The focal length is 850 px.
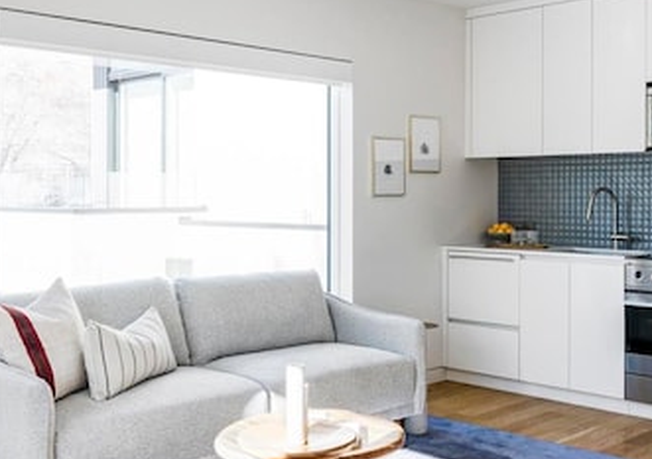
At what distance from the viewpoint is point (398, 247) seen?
535cm

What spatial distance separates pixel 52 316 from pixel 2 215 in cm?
64

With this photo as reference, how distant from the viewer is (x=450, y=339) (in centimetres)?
564

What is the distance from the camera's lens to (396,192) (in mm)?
5329

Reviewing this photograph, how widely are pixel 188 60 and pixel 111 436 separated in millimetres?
2003

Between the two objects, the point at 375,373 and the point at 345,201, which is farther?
the point at 345,201

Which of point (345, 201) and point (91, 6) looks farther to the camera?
point (345, 201)

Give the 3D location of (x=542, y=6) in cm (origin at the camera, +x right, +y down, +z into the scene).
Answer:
(137, -140, 525)

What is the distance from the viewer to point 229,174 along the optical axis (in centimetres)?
481

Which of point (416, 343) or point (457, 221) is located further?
point (457, 221)

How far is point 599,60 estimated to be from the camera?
4.96 metres

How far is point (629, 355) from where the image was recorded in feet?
15.2

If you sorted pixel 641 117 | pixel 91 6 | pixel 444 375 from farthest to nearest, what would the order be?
pixel 444 375, pixel 641 117, pixel 91 6

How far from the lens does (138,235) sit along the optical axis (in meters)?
4.38

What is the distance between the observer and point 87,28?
13.2ft

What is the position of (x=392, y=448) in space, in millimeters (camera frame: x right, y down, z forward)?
(207, 669, 2599)

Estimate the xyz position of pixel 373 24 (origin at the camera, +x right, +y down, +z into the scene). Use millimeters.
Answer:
(294, -1252, 5201)

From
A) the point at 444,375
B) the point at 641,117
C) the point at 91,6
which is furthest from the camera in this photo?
the point at 444,375

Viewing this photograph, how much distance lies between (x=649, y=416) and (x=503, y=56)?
8.07 ft

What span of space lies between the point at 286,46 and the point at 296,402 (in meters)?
2.79

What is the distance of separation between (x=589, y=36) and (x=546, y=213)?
1275mm

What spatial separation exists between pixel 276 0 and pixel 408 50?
1039mm

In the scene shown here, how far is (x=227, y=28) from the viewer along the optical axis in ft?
14.8
